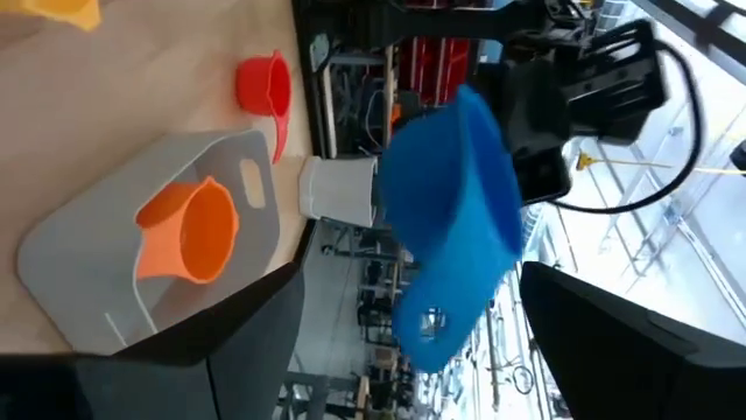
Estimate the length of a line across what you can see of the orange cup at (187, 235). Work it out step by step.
Actual size ≈ 7.5 cm
Edges: (186, 183), (188, 279)
Size in the image = √((188 − 186)² + (279 − 183)²) = 96 px
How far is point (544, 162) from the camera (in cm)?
29.6
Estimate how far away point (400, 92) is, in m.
3.796
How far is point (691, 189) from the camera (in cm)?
276.5
